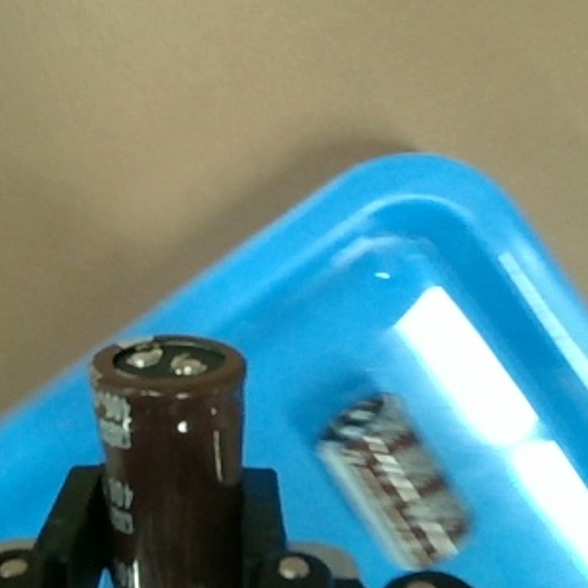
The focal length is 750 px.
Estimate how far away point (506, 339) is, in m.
0.24
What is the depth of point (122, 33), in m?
0.24
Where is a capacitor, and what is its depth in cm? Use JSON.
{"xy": [168, 525], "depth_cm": 13.1}
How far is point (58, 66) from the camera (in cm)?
24.1
